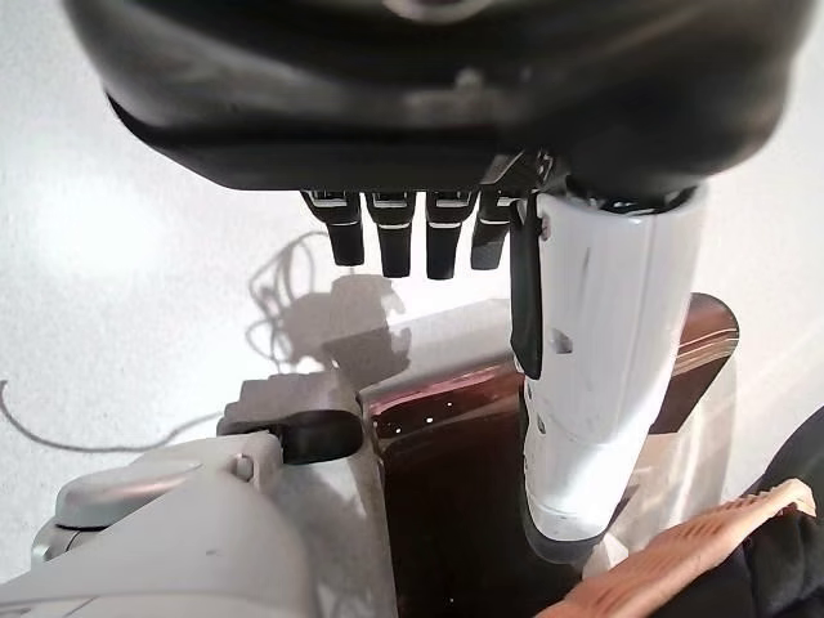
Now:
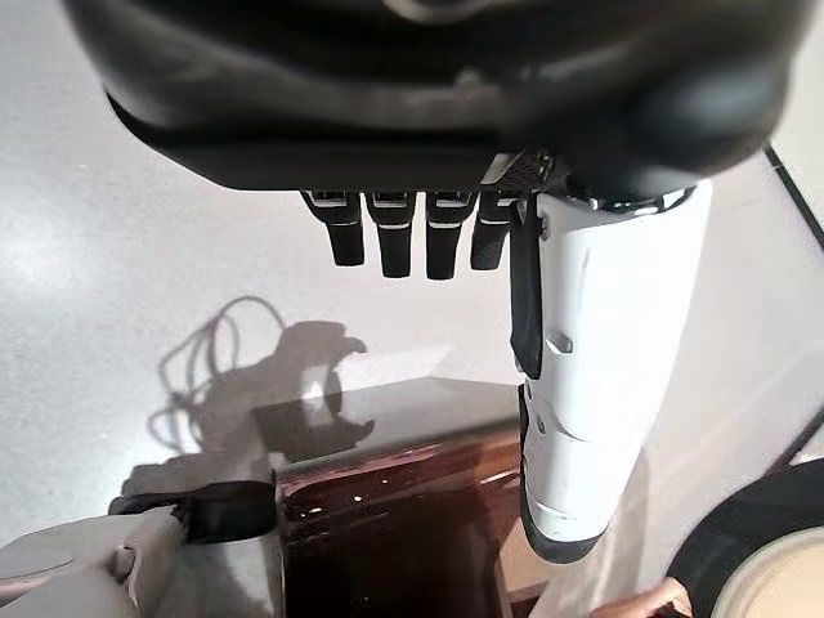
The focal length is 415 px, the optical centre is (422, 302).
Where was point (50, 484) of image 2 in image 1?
[156, 423]
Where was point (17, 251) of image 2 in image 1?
[81, 214]
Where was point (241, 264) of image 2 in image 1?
[289, 202]
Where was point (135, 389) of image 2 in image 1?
[213, 333]
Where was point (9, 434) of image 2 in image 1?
[112, 383]
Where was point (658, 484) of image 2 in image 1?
[746, 389]
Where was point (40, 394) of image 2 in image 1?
[131, 345]
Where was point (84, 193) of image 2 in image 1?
[128, 148]
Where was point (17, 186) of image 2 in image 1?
[66, 149]
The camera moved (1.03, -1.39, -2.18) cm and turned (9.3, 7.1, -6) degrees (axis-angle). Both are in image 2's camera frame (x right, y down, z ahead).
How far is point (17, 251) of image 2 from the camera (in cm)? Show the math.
In image 1: (81, 214)
Lens distortion: small
With the camera's turn undone = (81, 214) rotated by (-9.3, -7.1, 6) degrees = (6, 236)
Parallax in y = 236 - 251 = -15 px
Pixels from centre = 236 - 302 = -66 px
Depth = (focal length × move down - pixels from centre × move ahead) / parallax = (415 × (-1.39) - (-66) × (-2.18)) / (-15) = (-576.85 - 143.88) / (-15) = -720.73 / (-15) = 48.0 cm
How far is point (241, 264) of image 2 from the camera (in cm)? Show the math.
In image 1: (289, 202)
Lens distortion: small
With the camera's turn undone = (289, 202) rotated by (-9.3, -7.1, 6) degrees = (243, 252)
Parallax in y = 252 - 264 = -12 px
Pixels from centre = 252 - 302 = -50 px
Depth = (focal length × move down - pixels from centre × move ahead) / parallax = (415 × (-1.39) - (-50) × (-2.18)) / (-12) = (-576.85 - 109) / (-12) = -685.85 / (-12) = 57.2 cm
